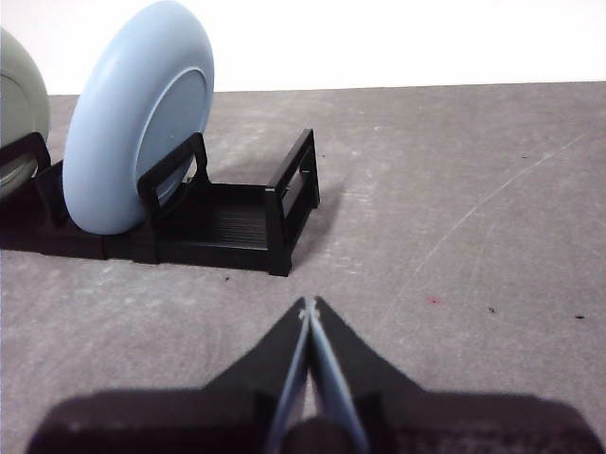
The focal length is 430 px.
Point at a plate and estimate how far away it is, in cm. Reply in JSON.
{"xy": [146, 98], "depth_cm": 29.0}
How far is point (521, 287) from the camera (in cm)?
30.4
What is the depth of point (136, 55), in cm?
27.5
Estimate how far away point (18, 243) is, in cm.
40.1
